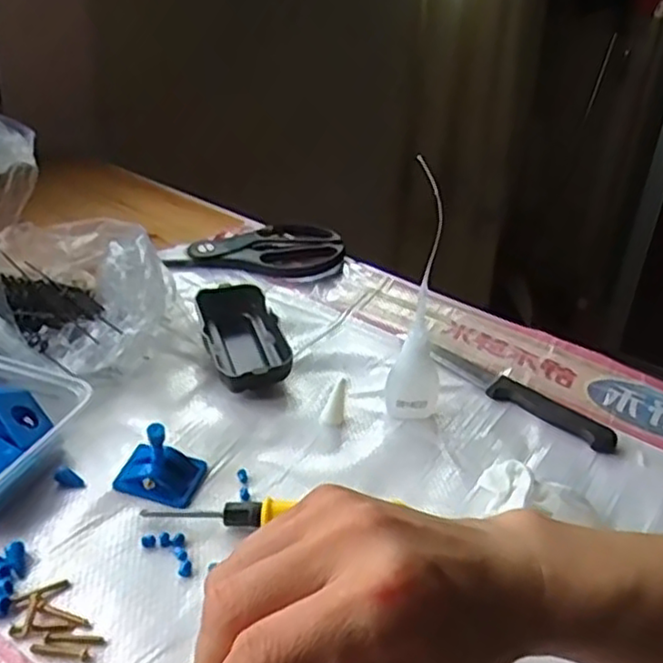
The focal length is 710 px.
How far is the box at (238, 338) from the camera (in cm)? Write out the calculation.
Edges: (220, 286), (266, 387)
True size ≈ 8.2 cm
Apparent size = √((266 - 220)² + (387 - 286)²) = 111 px
Distance = focal length × true size / apparent size = 710 × 8.2 / 111 = 52.5 cm
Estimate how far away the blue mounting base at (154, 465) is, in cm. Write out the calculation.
Edges: (160, 423), (116, 491)
True size ≈ 4.6 cm
Apparent size = √((160 - 116)² + (491 - 423)²) = 81 px
Distance = focal length × true size / apparent size = 710 × 4.6 / 81 = 40.3 cm
